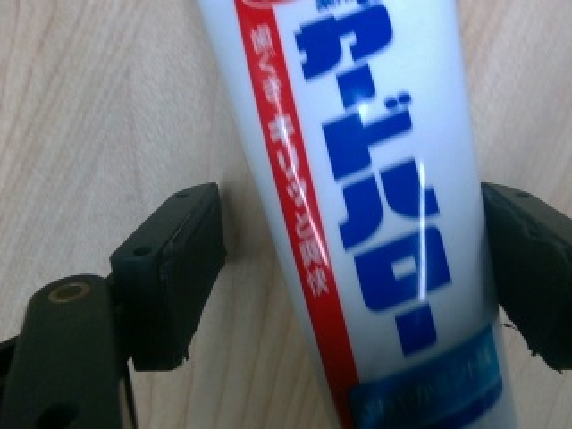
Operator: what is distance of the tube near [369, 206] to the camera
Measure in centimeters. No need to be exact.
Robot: ~7 centimeters
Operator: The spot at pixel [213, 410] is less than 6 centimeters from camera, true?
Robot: no
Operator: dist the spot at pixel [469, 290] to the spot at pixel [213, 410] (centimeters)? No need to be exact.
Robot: ~8 centimeters
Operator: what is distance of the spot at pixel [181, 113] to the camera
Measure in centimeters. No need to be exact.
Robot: ~10 centimeters
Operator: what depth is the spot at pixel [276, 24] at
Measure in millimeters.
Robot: ~66 millimeters
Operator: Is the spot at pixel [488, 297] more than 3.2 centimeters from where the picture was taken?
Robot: yes
